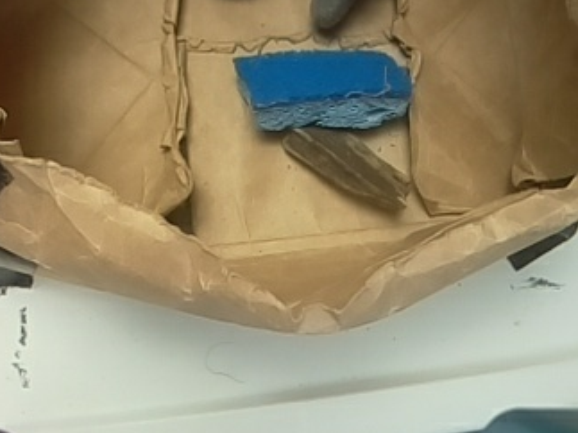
Question: How much length does the blue sponge have? Roughly is fine. Answer in a sentence.
Answer: That's around 7 centimeters.

Question: Let me know the depth of the blue sponge. Roughly is fine. Tell me briefly.
Answer: Approximately 24 centimeters.

Question: Hey, how wide's the blue sponge? Roughly is fine. Answer in a sentence.
Answer: I'd estimate 3 centimeters.

